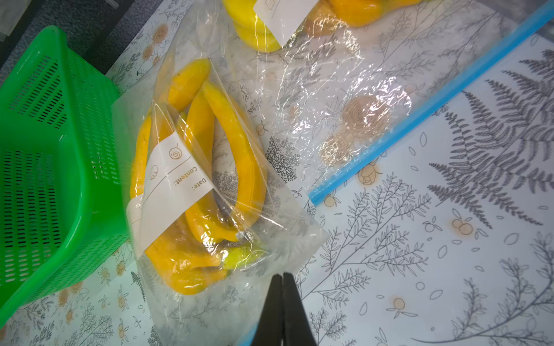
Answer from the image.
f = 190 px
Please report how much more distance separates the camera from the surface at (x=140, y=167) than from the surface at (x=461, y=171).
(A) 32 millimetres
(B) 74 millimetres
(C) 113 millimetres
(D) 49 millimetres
(D)
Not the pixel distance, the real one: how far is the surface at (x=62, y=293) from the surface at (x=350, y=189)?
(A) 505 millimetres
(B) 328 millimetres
(A)
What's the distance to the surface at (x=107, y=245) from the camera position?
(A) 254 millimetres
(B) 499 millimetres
(A)
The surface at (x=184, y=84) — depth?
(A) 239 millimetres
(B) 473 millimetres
(A)
